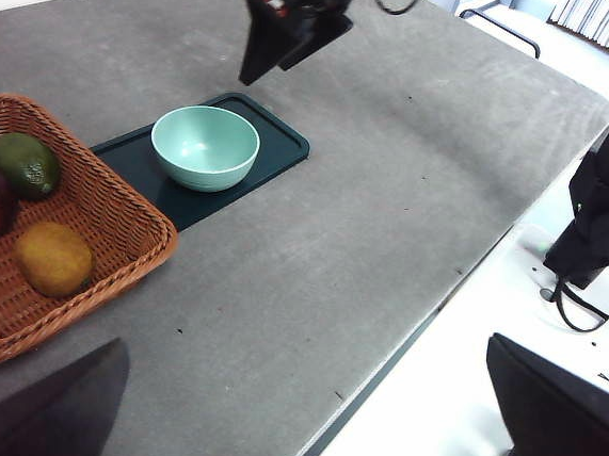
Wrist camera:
Can you tell how far the dark plate seen at x=271, y=152 is from the camera, in metres? Just the number. -> 0.647
the golden oval fruit seen at x=54, y=258 or the spot at pixel x=393, y=281 nearer to camera -> golden oval fruit seen at x=54, y=258
Tell me if the mint-green bowl seen at x=204, y=146 is nearer to the camera than 0.5 metres. (yes/no) -> no
Tell me the distance between the camera and the brown wicker basket seen at x=122, y=205. Report lengths in metres. Just the number. -> 0.476
I'm trying to figure out if the spot at pixel x=419, y=153 or the black stand seen at x=601, y=222 is closer to the camera. Which? -> black stand seen at x=601, y=222
Distance from the dark plate seen at x=271, y=152 to the black stand seen at x=601, y=222, in metres? Just the number. -> 0.393
Could you tell me how far apart the brown wicker basket seen at x=122, y=205 and the mint-green bowl seen at x=204, y=146 really are, in metres? Just the number. -> 0.165
Out of the green fruit seen at x=25, y=165 and the spot at pixel x=333, y=238, which is closer in? -> green fruit seen at x=25, y=165
